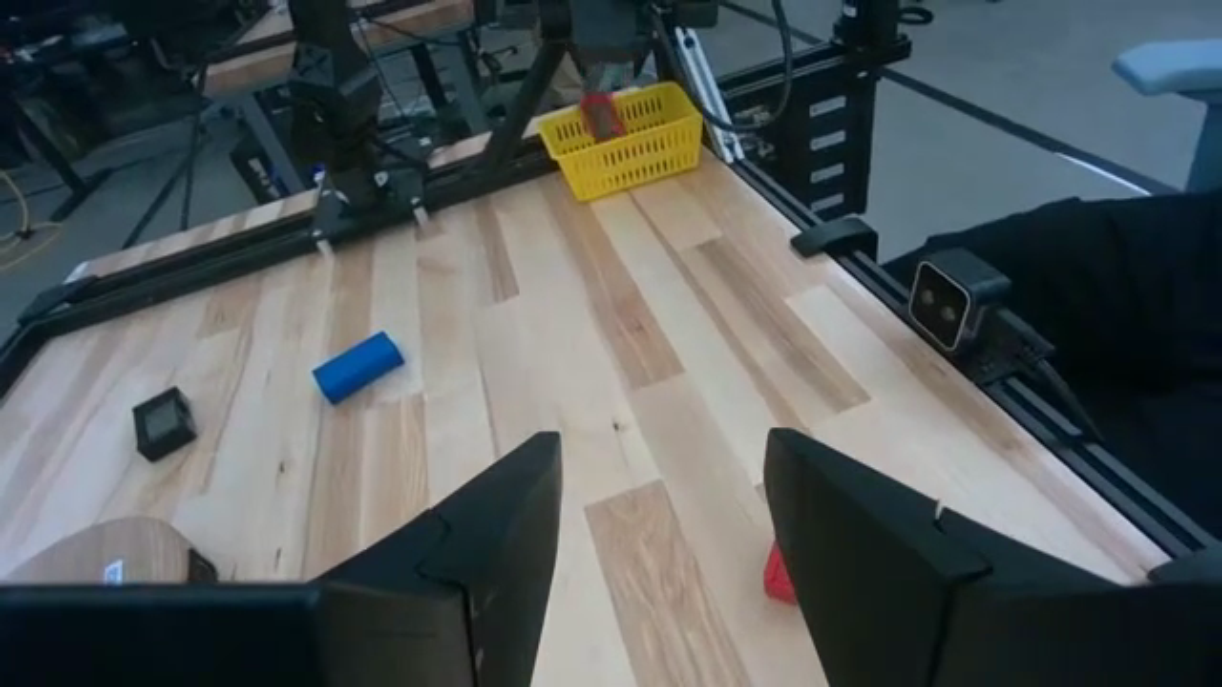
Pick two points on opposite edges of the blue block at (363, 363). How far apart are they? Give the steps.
Real span ≈ 6.4 cm
Endpoints: (319, 390), (396, 344)
Span in pixels = √((396 - 319)² + (390 - 344)²) = 90 px
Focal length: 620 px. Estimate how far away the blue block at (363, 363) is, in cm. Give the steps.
Depth = focal length × real span / span in pixels = 620 × 6.4 / 90 = 44.1 cm
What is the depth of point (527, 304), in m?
0.510
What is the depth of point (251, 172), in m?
2.427
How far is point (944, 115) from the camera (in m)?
2.481
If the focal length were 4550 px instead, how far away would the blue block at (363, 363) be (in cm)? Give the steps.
Depth = focal length × real span / span in pixels = 4550 × 6.4 / 90 = 323.6 cm
